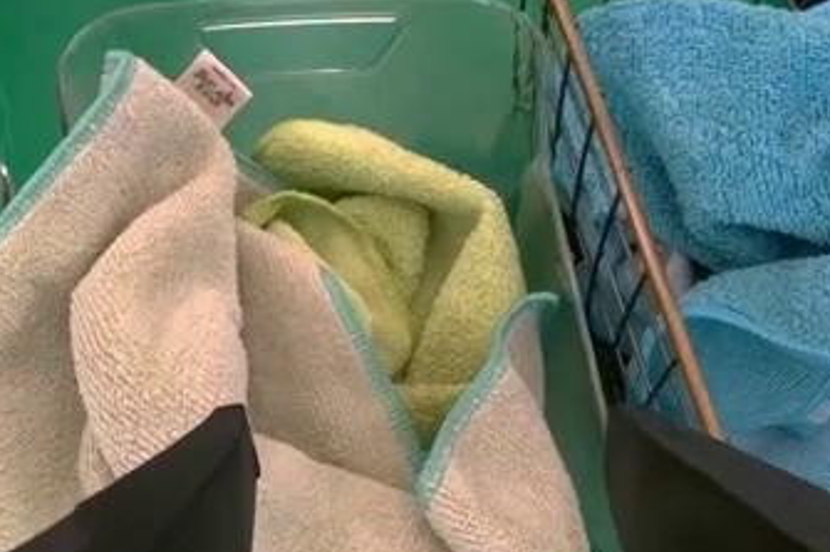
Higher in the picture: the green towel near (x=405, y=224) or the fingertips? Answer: the green towel near (x=405, y=224)
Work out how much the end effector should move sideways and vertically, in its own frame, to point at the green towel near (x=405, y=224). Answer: right 1.2 centimetres, then down 2.1 centimetres
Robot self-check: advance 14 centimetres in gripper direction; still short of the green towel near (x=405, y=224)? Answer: yes
